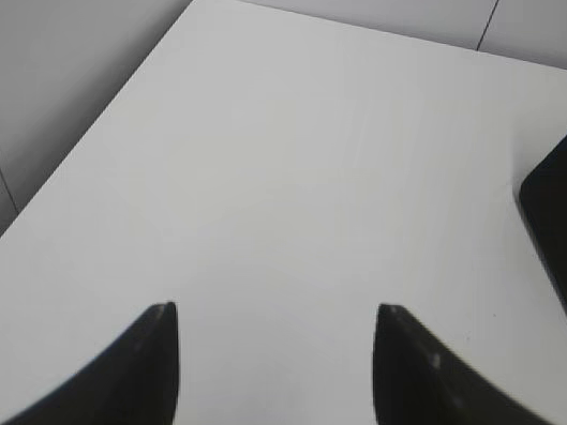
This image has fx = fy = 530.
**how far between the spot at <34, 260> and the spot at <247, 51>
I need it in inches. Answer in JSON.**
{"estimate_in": 13.8}

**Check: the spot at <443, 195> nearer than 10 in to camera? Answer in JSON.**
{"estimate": false}

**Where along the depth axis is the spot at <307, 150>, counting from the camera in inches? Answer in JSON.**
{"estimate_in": 20.5}

